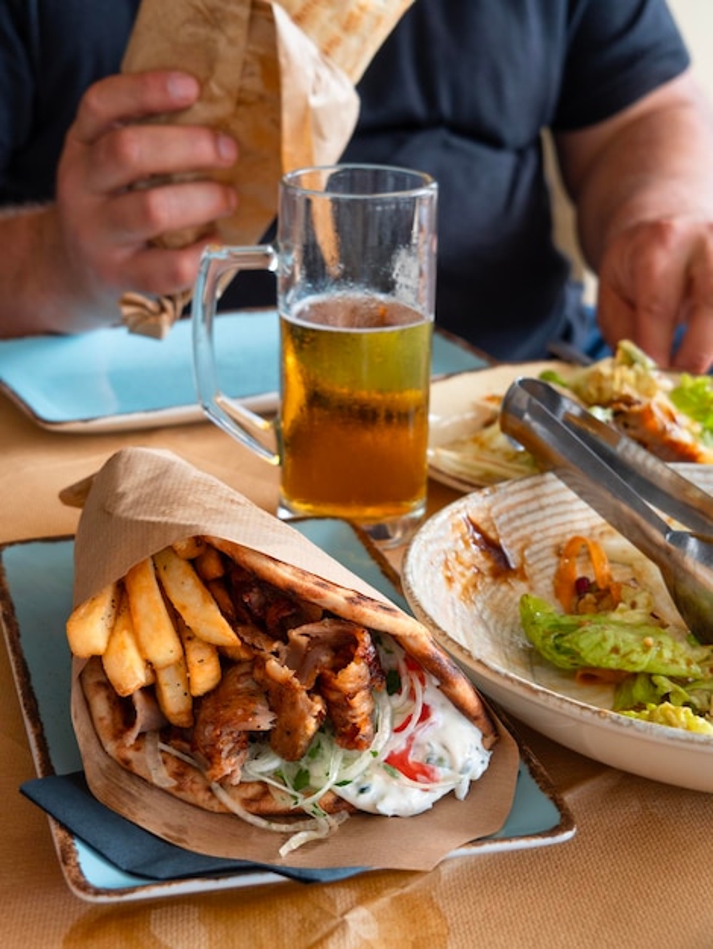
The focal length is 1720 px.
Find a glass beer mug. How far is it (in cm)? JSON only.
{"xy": [342, 344], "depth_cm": 76.3}
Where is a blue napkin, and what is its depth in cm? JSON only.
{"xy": [141, 842], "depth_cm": 56.1}
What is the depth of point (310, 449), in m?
0.789
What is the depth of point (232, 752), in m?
0.590
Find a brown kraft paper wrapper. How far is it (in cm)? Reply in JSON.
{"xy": [211, 507], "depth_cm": 63.4}
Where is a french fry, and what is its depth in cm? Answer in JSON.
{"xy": [152, 617], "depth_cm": 60.3}
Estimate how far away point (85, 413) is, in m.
0.923
